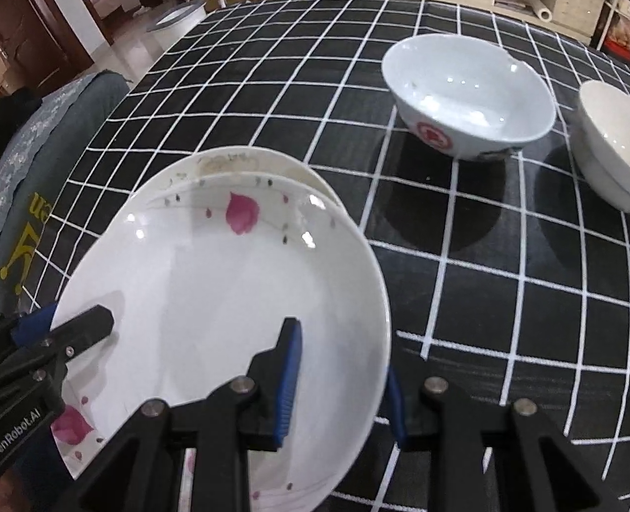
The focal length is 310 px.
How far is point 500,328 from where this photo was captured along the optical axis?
0.137 metres

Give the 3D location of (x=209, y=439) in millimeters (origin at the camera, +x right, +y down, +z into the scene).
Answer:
(-25, 42, 58)

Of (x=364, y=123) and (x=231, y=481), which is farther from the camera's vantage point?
(x=364, y=123)

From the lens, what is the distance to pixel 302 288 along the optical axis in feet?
0.432

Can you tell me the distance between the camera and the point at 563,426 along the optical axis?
0.104m

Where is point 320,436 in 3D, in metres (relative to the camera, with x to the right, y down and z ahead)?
(0.001, 0.068, 0.099)

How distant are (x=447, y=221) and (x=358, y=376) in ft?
0.364

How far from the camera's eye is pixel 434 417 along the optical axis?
0.220 feet

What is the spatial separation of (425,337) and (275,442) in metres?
0.104

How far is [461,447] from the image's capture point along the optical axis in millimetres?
51

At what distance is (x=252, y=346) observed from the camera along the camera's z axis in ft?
0.439

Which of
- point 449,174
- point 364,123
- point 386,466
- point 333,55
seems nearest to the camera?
point 386,466

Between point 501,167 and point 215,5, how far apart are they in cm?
172.9

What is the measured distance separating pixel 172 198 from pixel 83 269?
0.239ft

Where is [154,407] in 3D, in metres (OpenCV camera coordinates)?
(-0.045, 0.041, 0.067)

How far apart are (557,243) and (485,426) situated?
147mm

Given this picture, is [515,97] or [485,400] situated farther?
[515,97]

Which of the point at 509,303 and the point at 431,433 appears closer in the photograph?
the point at 431,433

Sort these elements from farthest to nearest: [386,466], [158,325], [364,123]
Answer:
[364,123], [158,325], [386,466]

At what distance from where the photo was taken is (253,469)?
101 mm

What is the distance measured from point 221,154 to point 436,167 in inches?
5.40

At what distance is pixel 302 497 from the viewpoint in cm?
8.1

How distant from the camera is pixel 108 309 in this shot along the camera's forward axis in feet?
0.453
